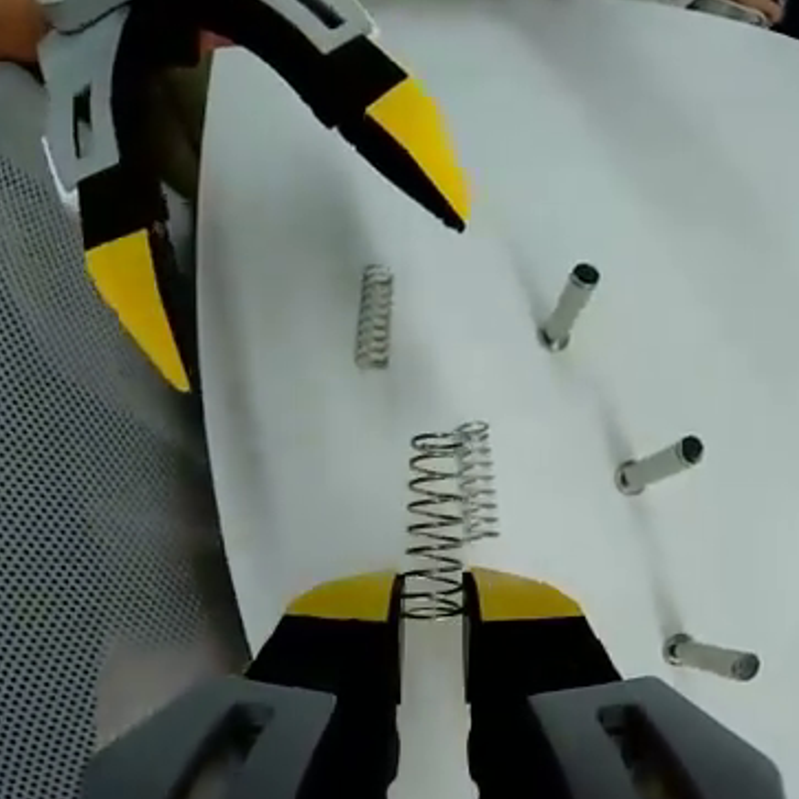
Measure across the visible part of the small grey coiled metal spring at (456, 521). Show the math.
Actual size ≈ 3.6 cm
Edges: (414, 518), (496, 525)
Apparent size = sqrt((496 - 414)^2 + (525 - 518)^2) = 82 px
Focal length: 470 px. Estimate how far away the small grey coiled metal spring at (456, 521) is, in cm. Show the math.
Distance = focal length * actual size / apparent size = 470 * 3.6 / 82 = 20.6 cm
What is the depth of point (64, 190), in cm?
9.6
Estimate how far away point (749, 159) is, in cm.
30.5
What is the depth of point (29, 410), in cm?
14.6
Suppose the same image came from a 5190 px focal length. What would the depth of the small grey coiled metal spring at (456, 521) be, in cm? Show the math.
Distance = focal length * actual size / apparent size = 5190 * 3.6 / 82 = 227.9 cm
